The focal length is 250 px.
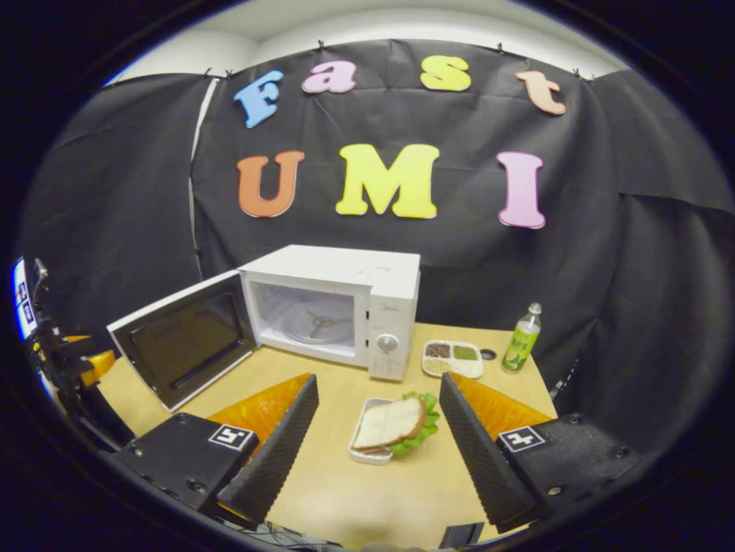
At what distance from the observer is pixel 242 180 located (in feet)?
2.950

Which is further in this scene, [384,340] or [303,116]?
[303,116]

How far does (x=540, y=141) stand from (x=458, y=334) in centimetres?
83.5

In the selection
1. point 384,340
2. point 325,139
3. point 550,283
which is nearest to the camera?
point 384,340

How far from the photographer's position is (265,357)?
589mm

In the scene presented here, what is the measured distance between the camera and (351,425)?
0.388 metres

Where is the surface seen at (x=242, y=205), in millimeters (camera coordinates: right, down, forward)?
(-550, -355, 935)

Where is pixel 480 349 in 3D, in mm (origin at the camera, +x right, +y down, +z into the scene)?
(323, 236, 619)

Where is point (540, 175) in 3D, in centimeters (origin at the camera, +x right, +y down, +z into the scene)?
(58.7, -39.7, 61.8)

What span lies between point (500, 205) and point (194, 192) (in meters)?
1.328

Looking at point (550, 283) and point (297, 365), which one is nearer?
point (297, 365)

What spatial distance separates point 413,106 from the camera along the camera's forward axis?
2.212 feet

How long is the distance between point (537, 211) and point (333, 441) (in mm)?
926

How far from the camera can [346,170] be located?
2.687 feet

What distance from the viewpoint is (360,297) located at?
0.482m

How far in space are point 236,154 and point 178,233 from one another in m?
0.477

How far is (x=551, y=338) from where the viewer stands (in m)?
0.745

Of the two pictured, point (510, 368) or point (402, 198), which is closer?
point (510, 368)

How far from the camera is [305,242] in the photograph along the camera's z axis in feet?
3.033

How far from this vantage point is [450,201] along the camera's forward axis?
0.754 m

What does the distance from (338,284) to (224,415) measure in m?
0.405

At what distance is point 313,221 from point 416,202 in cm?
38.9

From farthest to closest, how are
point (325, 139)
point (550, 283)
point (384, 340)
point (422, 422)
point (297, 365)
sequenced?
1. point (325, 139)
2. point (550, 283)
3. point (297, 365)
4. point (384, 340)
5. point (422, 422)
